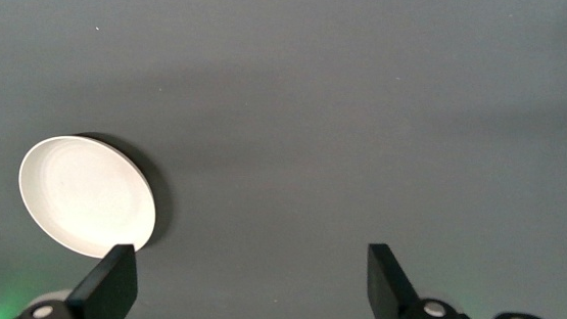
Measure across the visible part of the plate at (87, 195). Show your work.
Physical size: about 19.5 cm
Edges: (27, 155), (149, 237)
Size in the image = sqrt((149 - 27)^2 + (237 - 155)^2) = 147 px
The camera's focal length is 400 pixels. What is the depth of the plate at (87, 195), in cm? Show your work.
Depth = focal length * physical size / size in the image = 400 * 19.5 / 147 = 53.1 cm
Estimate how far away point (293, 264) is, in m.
0.56
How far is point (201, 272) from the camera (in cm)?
59.1
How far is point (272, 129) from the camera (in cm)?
48.2
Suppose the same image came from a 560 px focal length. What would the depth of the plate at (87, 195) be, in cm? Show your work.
Depth = focal length * physical size / size in the image = 560 * 19.5 / 147 = 74.3 cm
